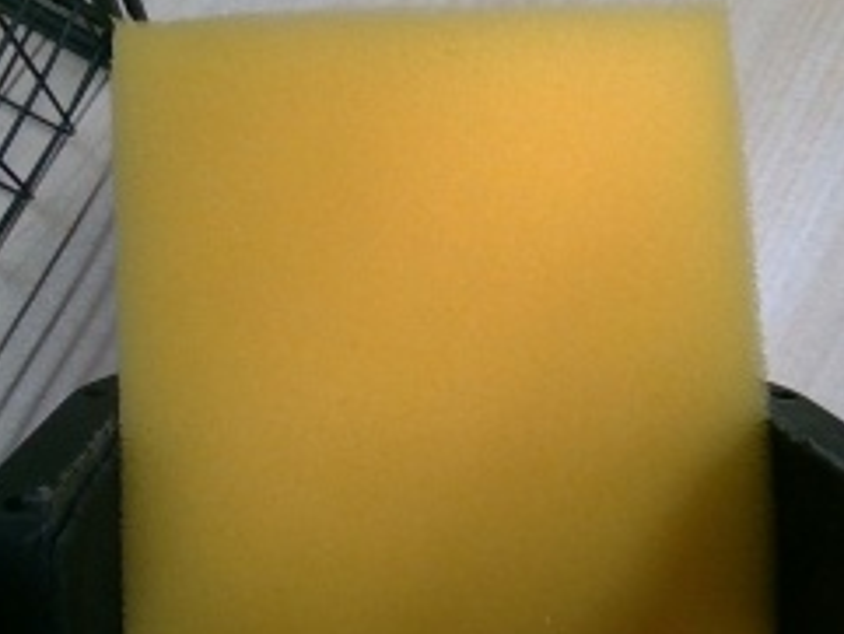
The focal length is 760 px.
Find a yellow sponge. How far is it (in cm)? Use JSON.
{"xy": [446, 530], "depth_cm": 7.7}
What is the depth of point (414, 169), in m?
0.078
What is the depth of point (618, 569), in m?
0.077
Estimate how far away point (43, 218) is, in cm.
13.0
